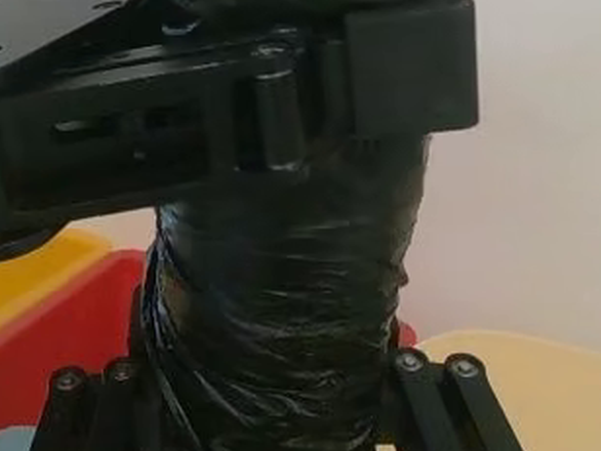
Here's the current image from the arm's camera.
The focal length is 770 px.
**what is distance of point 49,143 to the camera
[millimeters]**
The depth of point 49,143 is 106 millimeters.

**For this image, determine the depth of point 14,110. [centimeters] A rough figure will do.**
Point 14,110 sits 10 centimeters from the camera.

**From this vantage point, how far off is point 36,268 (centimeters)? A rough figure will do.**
The z-distance from the camera to point 36,268 is 48 centimeters.

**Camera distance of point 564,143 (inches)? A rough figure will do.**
The range from the camera to point 564,143 is 16 inches.

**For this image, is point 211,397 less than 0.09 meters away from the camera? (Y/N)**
N

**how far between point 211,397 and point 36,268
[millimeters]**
Measured in 3D, the distance from point 211,397 to point 36,268 is 377 millimeters.

